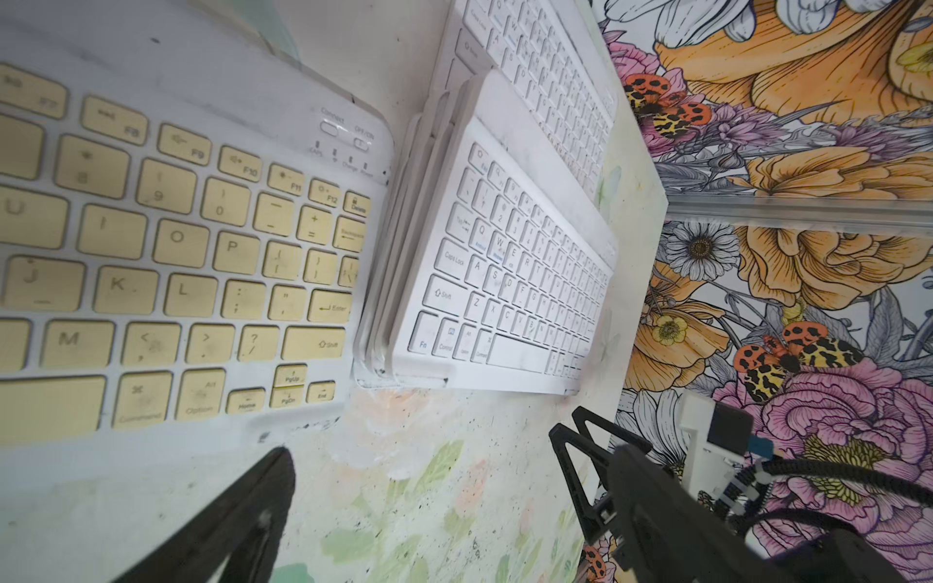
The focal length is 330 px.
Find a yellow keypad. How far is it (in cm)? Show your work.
Location: (177, 252)
Edge pixels: (177, 264), (185, 223)
Apparent size = √((185 - 177)² + (264 - 223)²) = 42 px
Physical size ≈ 1.4 cm
Distance from the camera = focal length × physical size / apparent size = 330 × 1.4 / 42 = 11.0 cm
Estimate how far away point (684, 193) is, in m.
0.660
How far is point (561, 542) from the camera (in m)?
0.517
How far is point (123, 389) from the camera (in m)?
0.113
